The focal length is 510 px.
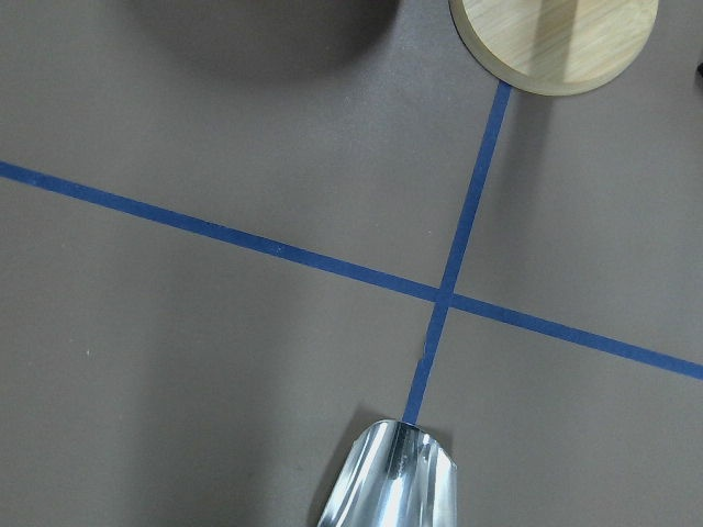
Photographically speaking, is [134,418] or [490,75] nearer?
[134,418]

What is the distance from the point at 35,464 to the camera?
1.092 ft

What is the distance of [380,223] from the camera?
35.2 centimetres

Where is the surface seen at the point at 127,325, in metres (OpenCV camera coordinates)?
(-0.151, 0.043, 0.340)

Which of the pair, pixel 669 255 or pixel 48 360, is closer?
pixel 48 360

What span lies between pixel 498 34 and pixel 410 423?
27.5cm

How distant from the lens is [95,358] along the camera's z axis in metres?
0.338

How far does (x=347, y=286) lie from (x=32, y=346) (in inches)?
8.38

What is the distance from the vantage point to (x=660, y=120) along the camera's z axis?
14.45 inches

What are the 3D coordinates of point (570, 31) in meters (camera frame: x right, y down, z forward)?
(0.151, -0.160, 0.352)

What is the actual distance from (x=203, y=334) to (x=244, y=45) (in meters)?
0.201

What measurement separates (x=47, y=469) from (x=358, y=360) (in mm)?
217

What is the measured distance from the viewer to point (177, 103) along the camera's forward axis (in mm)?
347

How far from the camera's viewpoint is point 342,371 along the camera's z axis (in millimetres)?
347

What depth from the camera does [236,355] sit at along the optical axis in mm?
344

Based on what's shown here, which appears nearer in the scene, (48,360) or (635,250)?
(48,360)

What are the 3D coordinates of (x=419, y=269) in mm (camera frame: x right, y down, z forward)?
(46, 5, 352)

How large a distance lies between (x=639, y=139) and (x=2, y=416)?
47.8 centimetres

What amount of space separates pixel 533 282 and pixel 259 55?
0.248 m

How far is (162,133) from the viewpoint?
0.346 m

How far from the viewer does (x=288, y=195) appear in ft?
1.145
